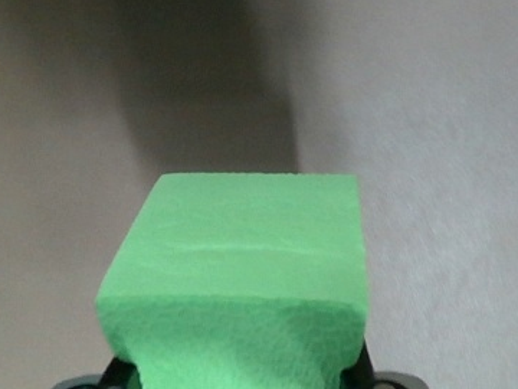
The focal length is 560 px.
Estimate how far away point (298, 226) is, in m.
0.141
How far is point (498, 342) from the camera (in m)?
0.263
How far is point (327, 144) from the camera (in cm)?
25.0
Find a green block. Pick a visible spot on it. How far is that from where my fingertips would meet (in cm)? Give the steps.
Where the fingertips would meet: at (247, 340), depth ≈ 16.4 cm
Green block: at (233, 290), depth ≈ 12.0 cm
Forward = object depth − fingertip depth = 12.0 − 16.4 = -4.4 cm
Right of the fingertips ≈ 0.0 cm
Down from the fingertips ≈ -2.7 cm
Total distance = √(forward² + right² + down²) = √((-4.4)² + 0.0² + (-2.7)²) = 5.2 cm
